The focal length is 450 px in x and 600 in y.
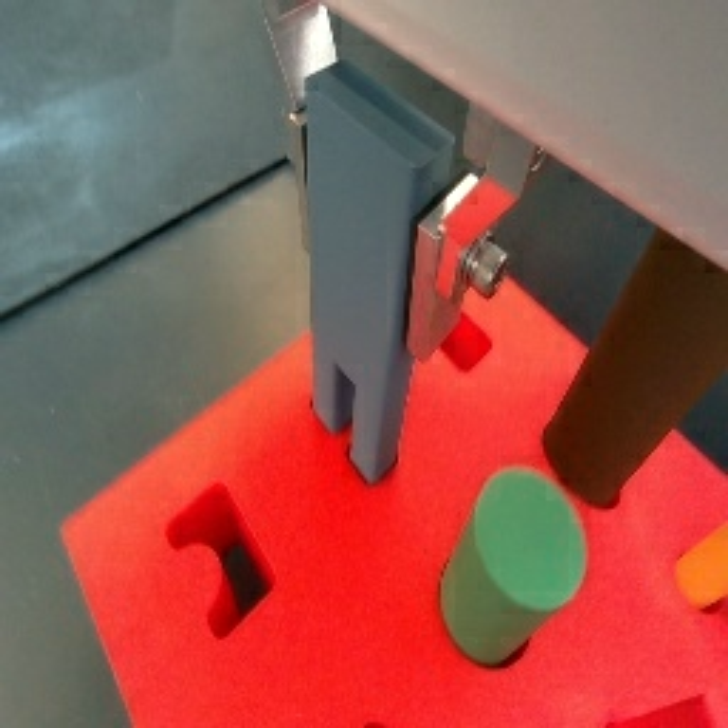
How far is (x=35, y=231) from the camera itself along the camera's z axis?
27.9 centimetres

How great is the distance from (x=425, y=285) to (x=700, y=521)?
0.527ft

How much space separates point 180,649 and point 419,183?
0.140 m

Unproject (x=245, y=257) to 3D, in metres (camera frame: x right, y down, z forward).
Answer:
(-0.078, -0.057, 0.316)

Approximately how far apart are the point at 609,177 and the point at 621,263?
0.702ft

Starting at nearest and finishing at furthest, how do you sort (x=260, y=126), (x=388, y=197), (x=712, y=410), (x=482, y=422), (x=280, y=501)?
(x=388, y=197) → (x=280, y=501) → (x=482, y=422) → (x=712, y=410) → (x=260, y=126)

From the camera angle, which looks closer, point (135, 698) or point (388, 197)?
point (388, 197)

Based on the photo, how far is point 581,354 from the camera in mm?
227

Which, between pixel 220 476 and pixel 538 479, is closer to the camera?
pixel 538 479

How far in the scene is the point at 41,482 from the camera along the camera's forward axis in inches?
9.04

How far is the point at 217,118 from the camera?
0.339 metres

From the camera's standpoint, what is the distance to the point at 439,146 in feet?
0.340

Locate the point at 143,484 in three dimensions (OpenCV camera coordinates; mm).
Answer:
(-86, 37, 180)

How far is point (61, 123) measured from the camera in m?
0.286

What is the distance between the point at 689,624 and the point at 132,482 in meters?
0.222

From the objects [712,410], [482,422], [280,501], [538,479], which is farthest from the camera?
[712,410]

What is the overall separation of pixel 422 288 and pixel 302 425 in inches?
3.78

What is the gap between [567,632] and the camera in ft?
0.536

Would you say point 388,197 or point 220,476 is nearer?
point 388,197

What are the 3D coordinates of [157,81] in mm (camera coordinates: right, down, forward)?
(-142, -153, 316)

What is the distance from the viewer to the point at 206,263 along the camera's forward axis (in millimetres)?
311

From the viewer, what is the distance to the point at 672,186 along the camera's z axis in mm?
63

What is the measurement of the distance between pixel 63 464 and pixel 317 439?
5.71 inches
